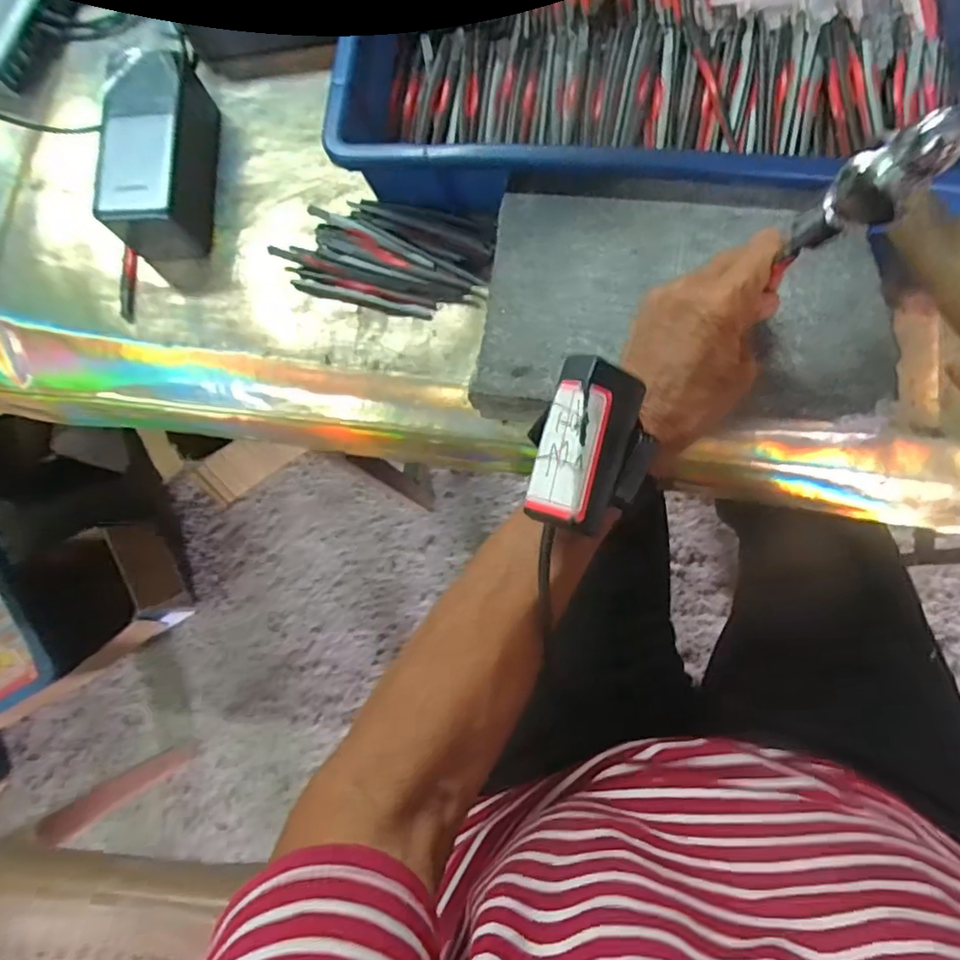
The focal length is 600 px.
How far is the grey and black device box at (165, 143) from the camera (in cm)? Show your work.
Edges: (165, 49), (148, 261)
True span ≈ 14.7 cm
Span in pixels = √((165 − 148)² + (261 − 49)²) = 213 px
Depth = focal length × true span / span in pixels = 600 × 14.7 / 213 = 41.4 cm
